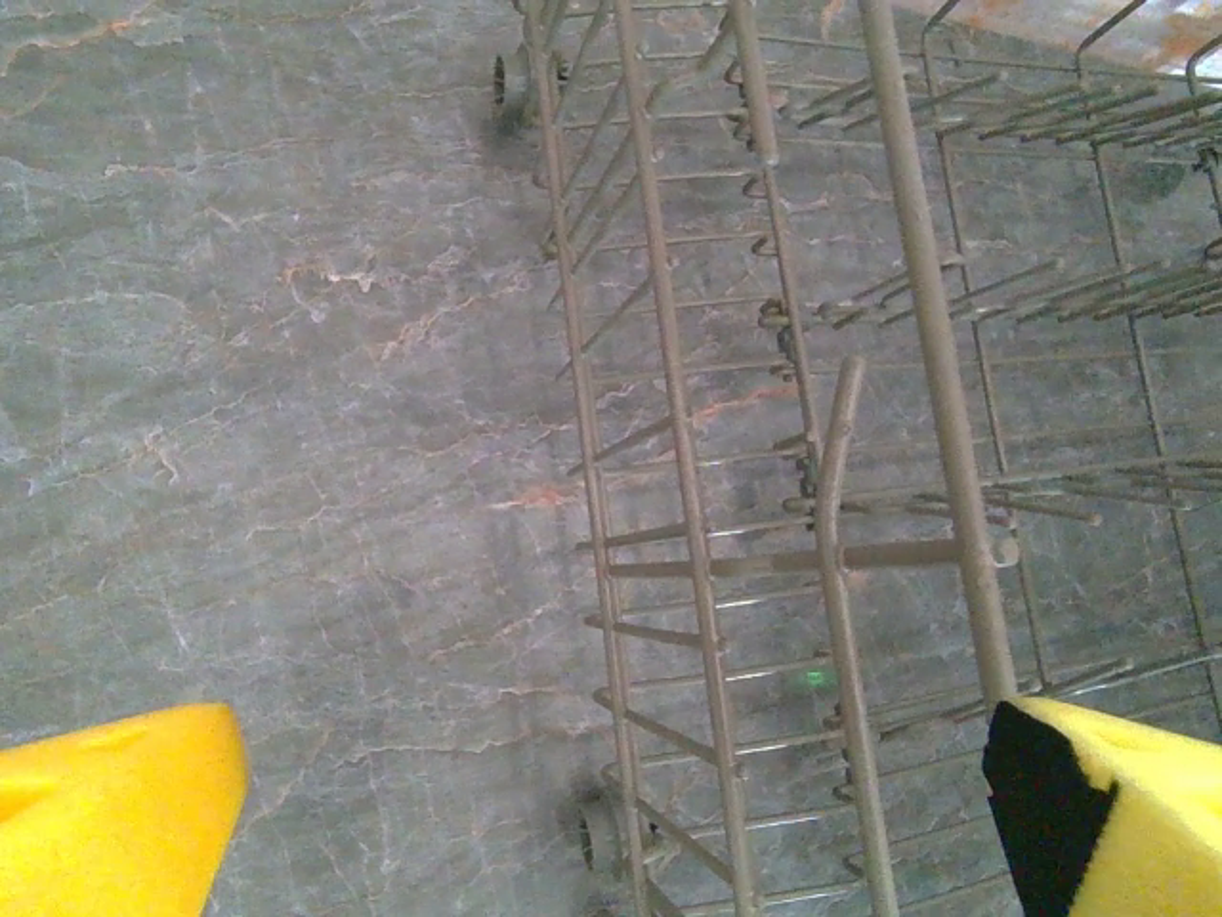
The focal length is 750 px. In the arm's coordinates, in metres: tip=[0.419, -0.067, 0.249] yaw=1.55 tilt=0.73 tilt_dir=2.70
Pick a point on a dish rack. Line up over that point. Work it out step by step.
Dish rack: pixel (757, 476)
Spot straight below the gripper: (429, 653)
Error right in the image ≈ 0.156 m
Error up in the image ≈ 0.080 m
Image right, in the arm's axes = (cos(yaw), sin(yaw)) = (cos(1.55), sin(1.55)) = (0.021, 1.000)
Image up, in the arm's axes = (-sin(yaw), cos(yaw)) = (-1.000, 0.021)
Move = error right × image right + error up × image up = 0.156 × (0.021, 1.000) + 0.080 × (-1.000, 0.021) = (-0.077, 0.158) m
Goal = tip + move = (0.419, -0.067) + (-0.077, 0.158) = (0.342, 0.091) m
Distance to move = √((-0.077)² + 0.158²) = 0.176 m
Lined up already (within 0.02 m)? 0.176 ≥ 0.02, so no
